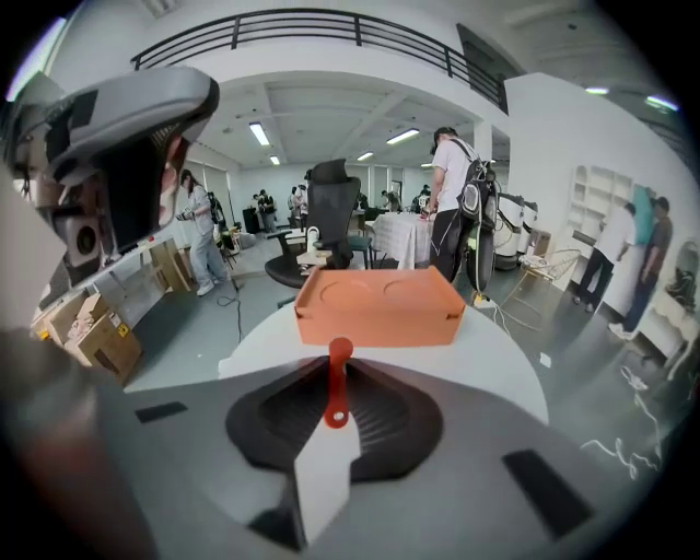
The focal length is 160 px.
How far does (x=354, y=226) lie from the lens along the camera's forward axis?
176.94 inches

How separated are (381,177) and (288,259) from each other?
550.4 cm

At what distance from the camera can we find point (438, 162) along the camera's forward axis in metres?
0.901

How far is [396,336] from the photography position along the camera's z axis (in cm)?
23.8

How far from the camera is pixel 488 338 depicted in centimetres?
23.0

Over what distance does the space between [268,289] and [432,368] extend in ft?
7.706

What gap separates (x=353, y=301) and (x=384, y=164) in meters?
6.407

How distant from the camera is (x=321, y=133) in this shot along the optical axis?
10.664ft

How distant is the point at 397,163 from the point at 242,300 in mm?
6298

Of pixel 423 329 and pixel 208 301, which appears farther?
pixel 208 301

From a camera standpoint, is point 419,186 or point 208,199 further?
point 419,186

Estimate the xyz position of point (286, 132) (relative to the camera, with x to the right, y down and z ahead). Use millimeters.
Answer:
(-1353, -3421, 2982)

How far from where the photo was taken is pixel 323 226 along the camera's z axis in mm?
1264

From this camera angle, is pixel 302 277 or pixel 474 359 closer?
pixel 474 359

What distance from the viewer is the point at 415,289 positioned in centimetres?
26.3

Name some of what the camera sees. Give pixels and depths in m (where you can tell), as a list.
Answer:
- knife (338, 382)
- orange box (377, 308): 0.225 m

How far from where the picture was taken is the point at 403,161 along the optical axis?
16.378 feet

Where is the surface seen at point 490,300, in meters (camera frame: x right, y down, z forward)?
(1.297, 0.182, 1.182)
